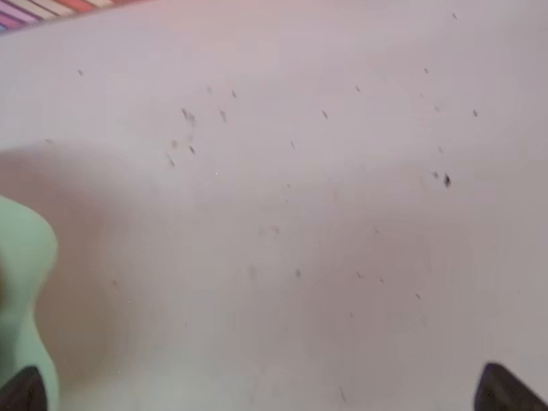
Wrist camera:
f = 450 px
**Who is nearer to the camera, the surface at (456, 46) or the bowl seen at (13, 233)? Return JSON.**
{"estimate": "bowl seen at (13, 233)"}

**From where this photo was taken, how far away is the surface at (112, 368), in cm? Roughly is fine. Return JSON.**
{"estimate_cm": 25}

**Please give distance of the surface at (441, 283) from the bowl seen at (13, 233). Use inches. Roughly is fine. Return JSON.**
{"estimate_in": 9}

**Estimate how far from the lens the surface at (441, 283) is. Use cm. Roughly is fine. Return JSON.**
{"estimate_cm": 26}

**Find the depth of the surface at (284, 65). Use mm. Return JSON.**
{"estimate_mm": 348}

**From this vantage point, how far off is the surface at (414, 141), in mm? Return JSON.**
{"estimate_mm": 301}

